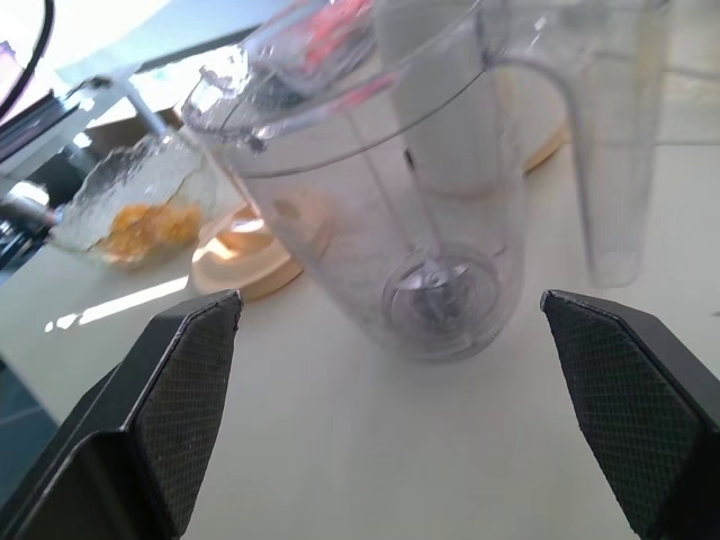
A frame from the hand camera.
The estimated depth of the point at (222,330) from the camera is 0.088 m.
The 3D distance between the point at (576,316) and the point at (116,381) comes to 0.082 m.
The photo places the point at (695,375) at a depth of 0.062 m.
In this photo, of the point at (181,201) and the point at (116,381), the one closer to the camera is the point at (116,381).
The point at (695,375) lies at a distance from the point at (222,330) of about 0.079 m.
